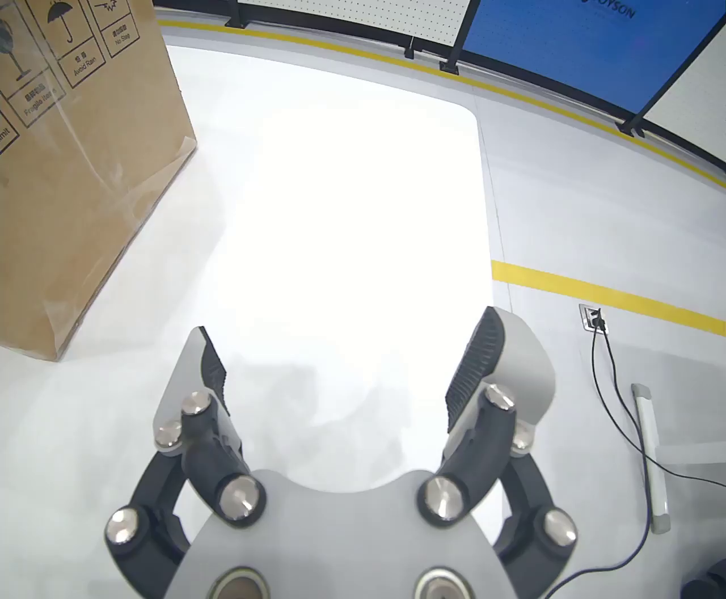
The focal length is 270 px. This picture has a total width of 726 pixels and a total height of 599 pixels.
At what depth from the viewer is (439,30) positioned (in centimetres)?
166.6

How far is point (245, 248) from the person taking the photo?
9.44 inches

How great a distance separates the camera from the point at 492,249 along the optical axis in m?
1.10

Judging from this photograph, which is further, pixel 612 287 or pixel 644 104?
pixel 644 104

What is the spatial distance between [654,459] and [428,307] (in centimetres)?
112.4

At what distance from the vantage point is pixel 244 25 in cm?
175.0

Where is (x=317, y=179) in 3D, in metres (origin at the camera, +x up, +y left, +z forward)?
(0.126, 0.044, 0.286)

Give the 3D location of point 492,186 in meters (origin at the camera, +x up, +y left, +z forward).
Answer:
(0.559, -0.660, 1.322)

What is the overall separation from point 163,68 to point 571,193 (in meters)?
1.82

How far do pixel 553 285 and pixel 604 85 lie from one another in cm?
191.7

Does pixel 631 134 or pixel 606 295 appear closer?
pixel 606 295

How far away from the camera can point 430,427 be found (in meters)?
0.20

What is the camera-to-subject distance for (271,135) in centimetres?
30.5

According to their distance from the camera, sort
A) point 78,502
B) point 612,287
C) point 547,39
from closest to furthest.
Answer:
point 78,502, point 612,287, point 547,39

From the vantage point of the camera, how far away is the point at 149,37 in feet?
0.58

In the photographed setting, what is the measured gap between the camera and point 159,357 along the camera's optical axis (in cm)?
19.4

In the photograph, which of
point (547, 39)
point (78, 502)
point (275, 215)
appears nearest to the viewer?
point (78, 502)

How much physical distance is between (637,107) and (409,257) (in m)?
2.95

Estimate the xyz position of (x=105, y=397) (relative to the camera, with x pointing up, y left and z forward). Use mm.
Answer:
(-65, 172, 178)

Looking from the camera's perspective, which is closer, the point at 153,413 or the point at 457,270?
the point at 153,413

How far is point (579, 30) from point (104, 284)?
2.69 meters

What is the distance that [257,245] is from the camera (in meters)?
0.24

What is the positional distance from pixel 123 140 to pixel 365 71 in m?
2.02
